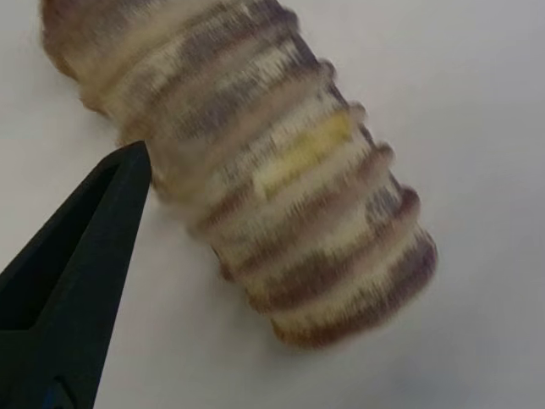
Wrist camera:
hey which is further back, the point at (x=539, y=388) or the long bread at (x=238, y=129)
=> the point at (x=539, y=388)
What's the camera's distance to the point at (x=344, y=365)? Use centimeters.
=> 19.4 cm
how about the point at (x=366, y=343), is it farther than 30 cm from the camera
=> nope
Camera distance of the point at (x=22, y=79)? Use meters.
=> 0.186 m
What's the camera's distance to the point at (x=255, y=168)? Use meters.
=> 0.142 m
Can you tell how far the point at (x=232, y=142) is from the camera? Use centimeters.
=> 14.0 cm
